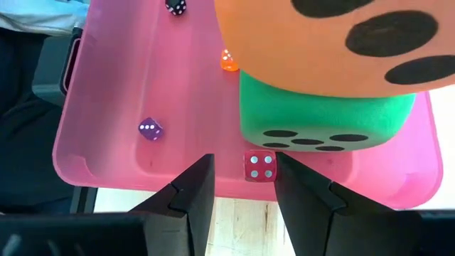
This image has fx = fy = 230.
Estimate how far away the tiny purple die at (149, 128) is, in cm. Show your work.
Actual size: about 1.8 cm
Edges: (142, 121), (159, 137)
Size in pixels = sqrt((159 - 142)^2 + (137 - 121)^2) = 23 px
Depth = focal length * actual size / size in pixels = 230 * 1.8 / 23 = 18.0 cm
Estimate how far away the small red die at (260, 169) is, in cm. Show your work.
Actual size: about 1.4 cm
Edges: (260, 150), (260, 181)
Size in pixels = 181 - 150 = 31 px
Depth = focal length * actual size / size in pixels = 230 * 1.4 / 31 = 10.4 cm
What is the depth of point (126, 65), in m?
0.190
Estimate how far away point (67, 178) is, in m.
0.126
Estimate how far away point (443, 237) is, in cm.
3.6
